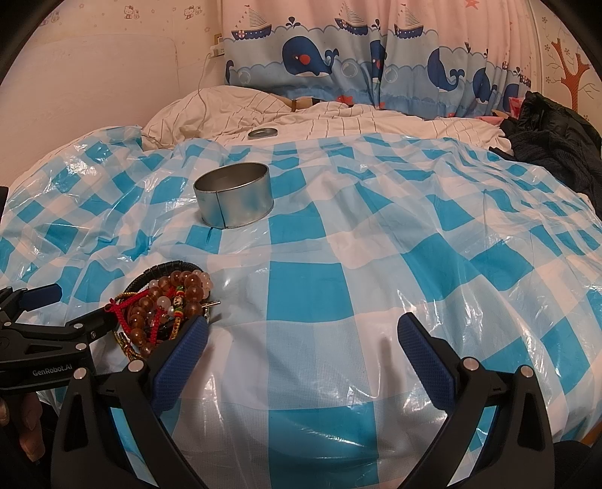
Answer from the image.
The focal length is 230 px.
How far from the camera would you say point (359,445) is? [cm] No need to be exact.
Maybe 8cm.
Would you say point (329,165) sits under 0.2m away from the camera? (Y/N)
N
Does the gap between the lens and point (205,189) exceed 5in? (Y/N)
Y
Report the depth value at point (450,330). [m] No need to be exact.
I'd say 0.13m.
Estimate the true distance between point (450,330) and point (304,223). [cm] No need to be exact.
About 18cm.
